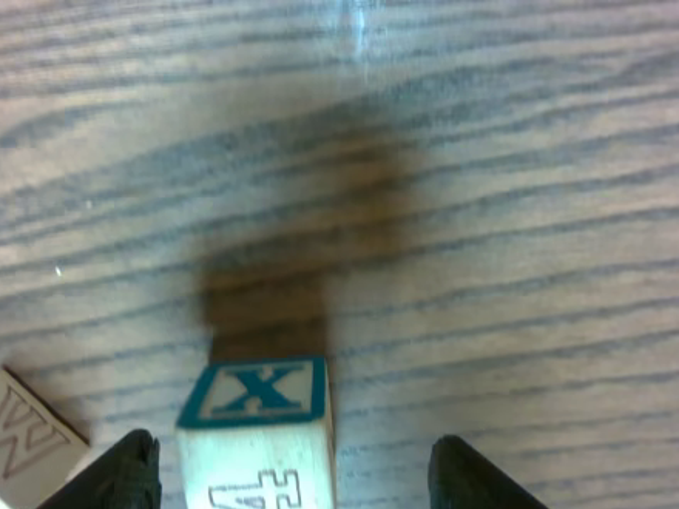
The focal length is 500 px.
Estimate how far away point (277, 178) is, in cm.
11.1
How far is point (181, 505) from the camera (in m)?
0.14
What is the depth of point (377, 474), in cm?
13.0
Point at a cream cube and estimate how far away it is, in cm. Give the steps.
Location: (255, 423)
Edge pixels: (182, 462), (331, 454)
Size in pixels = √((331 − 182)² + (462 − 454)²) = 149 px
Real size ≈ 2.7 cm
Distance from the camera = focal length × real size ÷ size in pixels = 500 × 2.7 ÷ 149 = 9.1 cm
